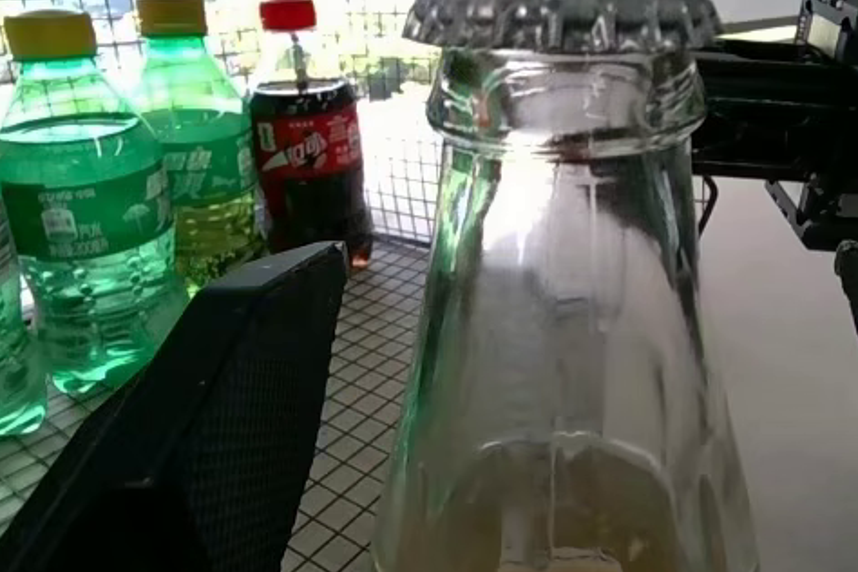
**What's the cap at 46,33's width?
a. 18 millimetres
b. 30 millimetres**
a.

